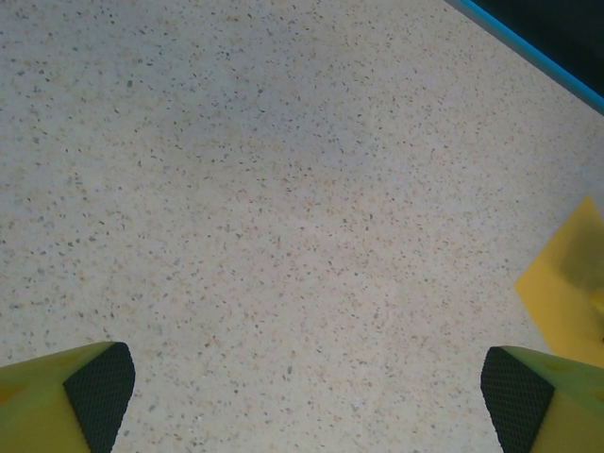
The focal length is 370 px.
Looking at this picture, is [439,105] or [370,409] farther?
[439,105]

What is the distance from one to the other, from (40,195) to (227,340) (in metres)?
0.150

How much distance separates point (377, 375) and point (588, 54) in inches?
19.10

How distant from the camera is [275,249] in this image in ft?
0.916

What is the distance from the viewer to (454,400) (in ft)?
1.071

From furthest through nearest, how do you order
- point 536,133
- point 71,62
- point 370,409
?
point 536,133, point 370,409, point 71,62

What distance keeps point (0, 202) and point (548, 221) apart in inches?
19.77

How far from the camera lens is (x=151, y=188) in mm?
250

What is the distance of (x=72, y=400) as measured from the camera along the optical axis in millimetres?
71

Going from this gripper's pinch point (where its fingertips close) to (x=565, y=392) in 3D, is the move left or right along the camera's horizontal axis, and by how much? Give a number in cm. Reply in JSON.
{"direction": "right", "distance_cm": 4.6}

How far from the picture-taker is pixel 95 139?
0.240 metres

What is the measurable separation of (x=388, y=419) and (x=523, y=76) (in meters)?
0.412

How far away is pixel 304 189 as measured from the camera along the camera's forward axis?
29.6cm

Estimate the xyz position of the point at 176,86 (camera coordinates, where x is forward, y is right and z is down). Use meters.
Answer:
(0.266, -0.091, -0.102)

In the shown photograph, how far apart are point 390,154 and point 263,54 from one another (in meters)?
0.140

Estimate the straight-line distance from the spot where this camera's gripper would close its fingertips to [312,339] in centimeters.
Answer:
19.5

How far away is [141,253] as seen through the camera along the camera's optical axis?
241 mm

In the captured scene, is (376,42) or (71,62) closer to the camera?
(71,62)

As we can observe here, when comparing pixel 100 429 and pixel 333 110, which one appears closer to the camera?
pixel 100 429

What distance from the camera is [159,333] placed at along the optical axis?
0.239m

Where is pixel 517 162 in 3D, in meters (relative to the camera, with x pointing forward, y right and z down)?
(0.408, 0.242, -0.071)

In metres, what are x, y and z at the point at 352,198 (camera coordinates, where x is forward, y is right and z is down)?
(0.313, 0.043, -0.023)

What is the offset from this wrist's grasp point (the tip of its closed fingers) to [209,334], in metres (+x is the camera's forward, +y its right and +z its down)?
(0.158, -0.065, 0.040)

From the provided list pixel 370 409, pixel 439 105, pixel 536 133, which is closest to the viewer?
pixel 370 409

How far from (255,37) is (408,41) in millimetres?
164

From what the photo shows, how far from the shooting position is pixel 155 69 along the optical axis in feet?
0.857

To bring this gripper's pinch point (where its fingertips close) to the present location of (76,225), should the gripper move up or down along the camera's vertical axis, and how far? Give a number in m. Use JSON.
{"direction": "up", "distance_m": 0.035}
